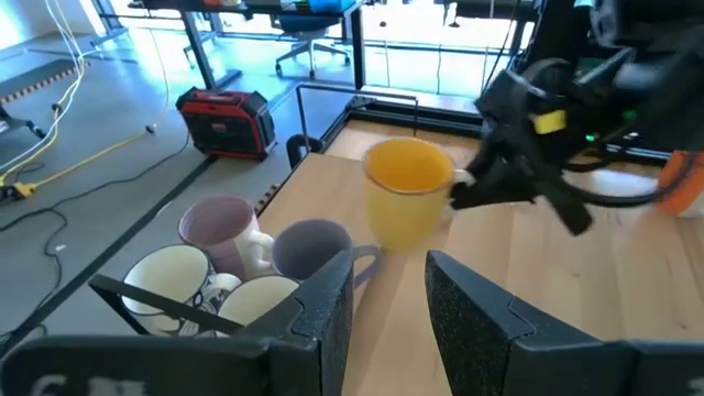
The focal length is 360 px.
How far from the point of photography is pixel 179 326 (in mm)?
328

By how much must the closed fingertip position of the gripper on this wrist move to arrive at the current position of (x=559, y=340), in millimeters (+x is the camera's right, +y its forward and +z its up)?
(23, -52, -3)

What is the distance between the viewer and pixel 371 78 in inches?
106.96

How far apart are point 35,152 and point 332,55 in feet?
8.050

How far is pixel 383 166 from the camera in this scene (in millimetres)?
360

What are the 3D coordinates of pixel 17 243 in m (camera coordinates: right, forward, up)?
(-1.724, 1.796, -0.214)

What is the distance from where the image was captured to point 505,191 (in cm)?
33.6

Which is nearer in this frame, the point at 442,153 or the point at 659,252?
the point at 442,153

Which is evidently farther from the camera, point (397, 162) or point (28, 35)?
point (28, 35)

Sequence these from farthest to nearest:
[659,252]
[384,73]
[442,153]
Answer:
1. [384,73]
2. [659,252]
3. [442,153]

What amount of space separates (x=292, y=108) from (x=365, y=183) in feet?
8.265

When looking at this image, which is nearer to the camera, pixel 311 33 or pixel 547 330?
pixel 547 330

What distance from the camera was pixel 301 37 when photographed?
302.7 centimetres

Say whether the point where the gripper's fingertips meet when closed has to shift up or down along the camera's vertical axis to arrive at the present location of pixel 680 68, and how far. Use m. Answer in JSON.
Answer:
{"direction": "up", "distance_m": 0.103}

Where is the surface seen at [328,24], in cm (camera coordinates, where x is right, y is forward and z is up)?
(-16.0, 210.0, 104.9)

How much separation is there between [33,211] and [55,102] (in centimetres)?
149.0

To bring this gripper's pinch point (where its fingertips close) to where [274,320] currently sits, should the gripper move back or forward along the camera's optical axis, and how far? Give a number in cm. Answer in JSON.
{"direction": "back", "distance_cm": 4.6}

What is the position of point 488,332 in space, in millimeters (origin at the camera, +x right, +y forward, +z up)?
(25, 65, -24)

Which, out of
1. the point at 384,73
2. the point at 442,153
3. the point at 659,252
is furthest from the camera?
the point at 384,73

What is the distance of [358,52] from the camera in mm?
2416

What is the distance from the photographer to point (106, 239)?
5.850ft

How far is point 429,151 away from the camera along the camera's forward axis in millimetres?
359

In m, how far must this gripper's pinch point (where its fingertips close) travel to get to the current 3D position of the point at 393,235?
0.266

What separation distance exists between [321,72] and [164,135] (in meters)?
1.422

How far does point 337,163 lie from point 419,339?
0.335m

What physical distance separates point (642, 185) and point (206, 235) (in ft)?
2.367

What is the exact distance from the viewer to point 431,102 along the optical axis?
847 millimetres
